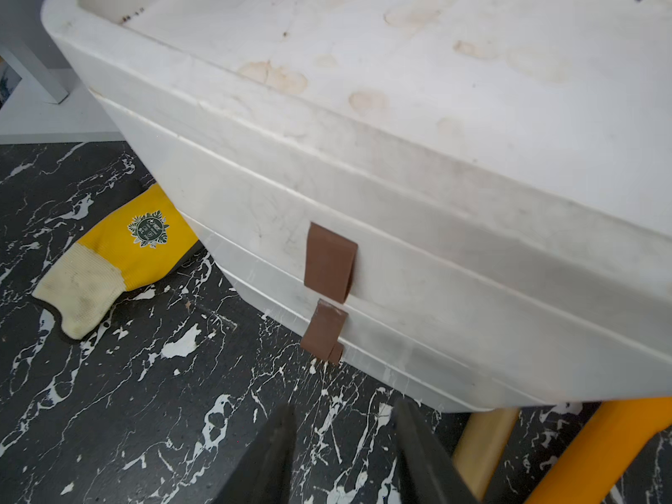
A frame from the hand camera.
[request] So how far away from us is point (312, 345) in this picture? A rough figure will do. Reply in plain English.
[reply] Approximately 17 centimeters.
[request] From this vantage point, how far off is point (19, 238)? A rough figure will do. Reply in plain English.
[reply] Point (19, 238) sits about 36 centimeters away.
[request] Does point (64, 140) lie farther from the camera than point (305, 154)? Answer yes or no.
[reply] yes
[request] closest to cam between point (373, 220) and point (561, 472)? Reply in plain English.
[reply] Point (373, 220) is closer to the camera.
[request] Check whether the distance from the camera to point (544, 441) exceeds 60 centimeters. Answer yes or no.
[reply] no
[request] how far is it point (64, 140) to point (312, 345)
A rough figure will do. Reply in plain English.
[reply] It comes to 50 centimeters.
